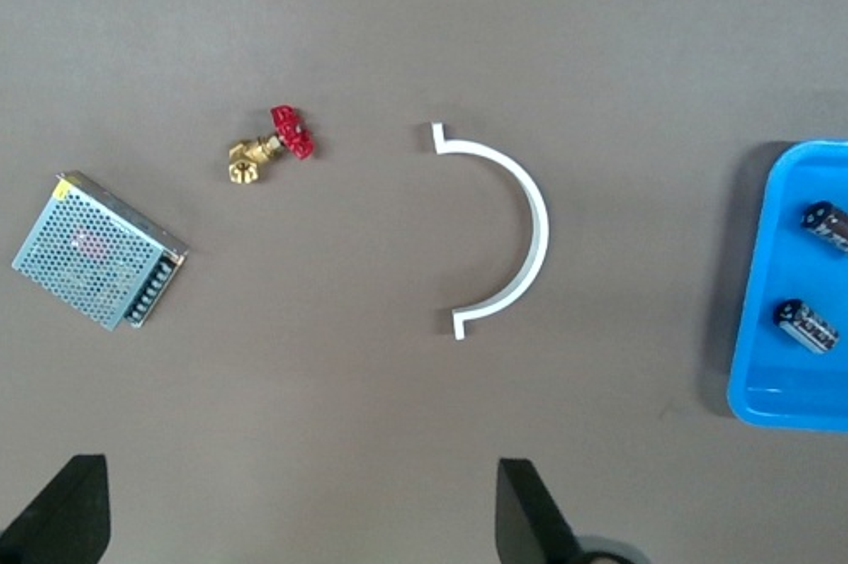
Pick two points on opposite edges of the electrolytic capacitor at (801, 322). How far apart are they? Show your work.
Real size: about 5.9 cm
Edges: (779, 304), (831, 347)
Size in pixels = sqrt((831 - 779)^2 + (347 - 304)^2) = 67 px
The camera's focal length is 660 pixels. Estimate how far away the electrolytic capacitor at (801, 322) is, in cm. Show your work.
Distance = focal length * real size / size in pixels = 660 * 5.9 / 67 = 58.1 cm
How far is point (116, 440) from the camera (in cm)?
67.5
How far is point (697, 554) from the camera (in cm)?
67.3
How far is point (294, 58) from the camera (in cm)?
58.3
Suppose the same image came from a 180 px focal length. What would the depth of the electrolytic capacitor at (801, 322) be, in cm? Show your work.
Distance = focal length * real size / size in pixels = 180 * 5.9 / 67 = 15.9 cm
